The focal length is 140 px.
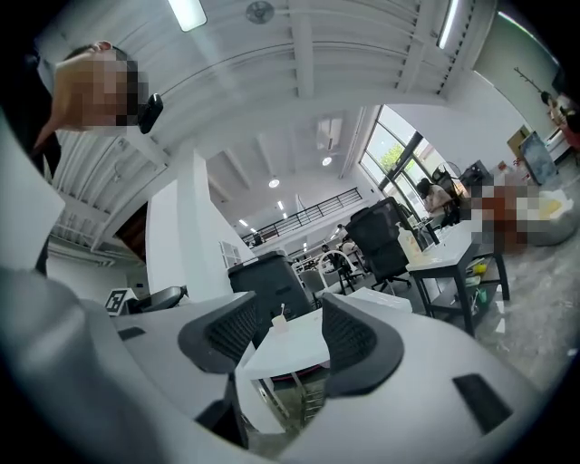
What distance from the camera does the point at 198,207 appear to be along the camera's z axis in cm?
91.9

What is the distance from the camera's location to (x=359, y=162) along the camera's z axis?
583.5 centimetres

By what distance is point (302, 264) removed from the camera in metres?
5.982

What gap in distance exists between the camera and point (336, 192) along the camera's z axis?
21.535 feet

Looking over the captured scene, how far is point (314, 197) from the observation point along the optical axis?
21.757ft

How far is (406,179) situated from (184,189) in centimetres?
619.4

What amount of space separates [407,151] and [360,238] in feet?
15.471

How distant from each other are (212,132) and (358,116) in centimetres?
489.6

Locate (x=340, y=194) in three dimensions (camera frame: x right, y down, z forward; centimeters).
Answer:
(251.9, -170.1, 650.8)

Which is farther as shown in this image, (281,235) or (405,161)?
(281,235)

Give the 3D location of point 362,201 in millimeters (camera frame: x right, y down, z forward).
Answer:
(3609, -1323, 6235)

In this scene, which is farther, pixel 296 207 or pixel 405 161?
pixel 296 207

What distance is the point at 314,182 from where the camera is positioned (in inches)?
258.95

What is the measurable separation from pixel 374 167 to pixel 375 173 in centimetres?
29.7

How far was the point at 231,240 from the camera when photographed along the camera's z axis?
3.110 meters

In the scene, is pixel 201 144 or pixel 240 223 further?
pixel 240 223

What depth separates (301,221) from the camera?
651.5 centimetres
